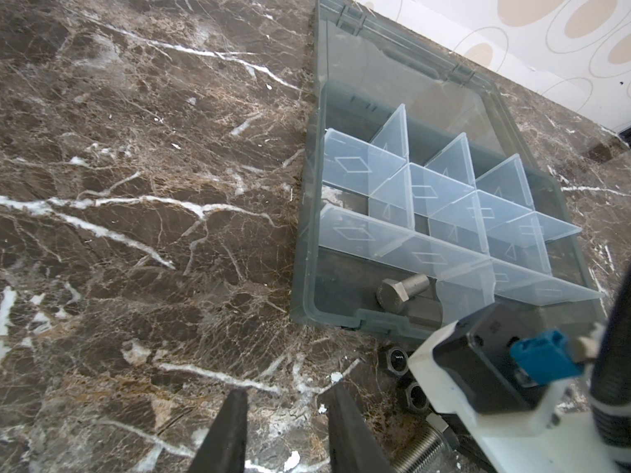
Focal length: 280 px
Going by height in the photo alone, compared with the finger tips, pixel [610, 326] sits higher.
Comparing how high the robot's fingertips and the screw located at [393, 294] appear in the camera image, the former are lower.
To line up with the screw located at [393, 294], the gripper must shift right.
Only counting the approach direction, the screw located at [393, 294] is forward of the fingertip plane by 5 inches.
